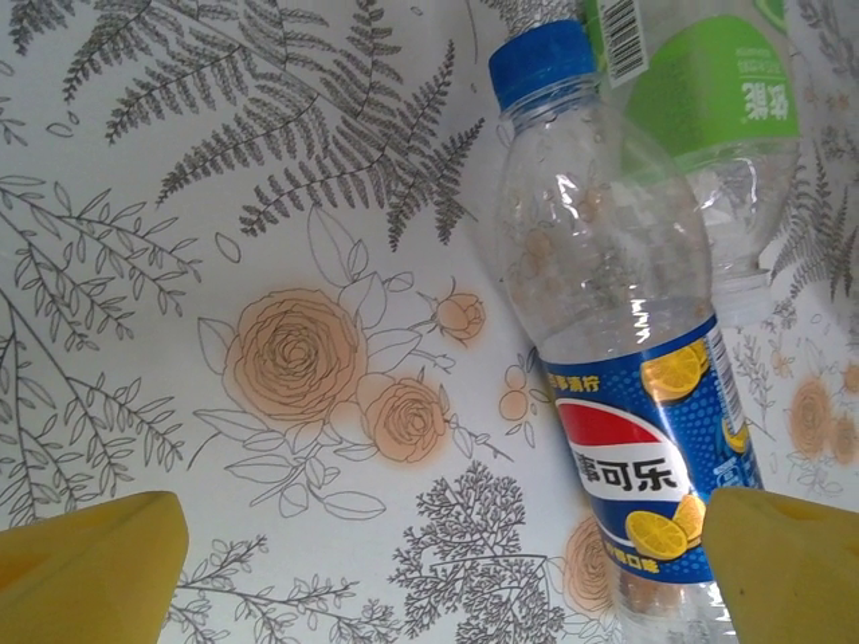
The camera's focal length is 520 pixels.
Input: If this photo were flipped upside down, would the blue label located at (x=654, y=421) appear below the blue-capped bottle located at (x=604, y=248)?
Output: no
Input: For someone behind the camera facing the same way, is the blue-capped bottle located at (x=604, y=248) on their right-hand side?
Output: yes
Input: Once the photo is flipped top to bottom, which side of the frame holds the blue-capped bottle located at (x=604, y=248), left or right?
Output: right
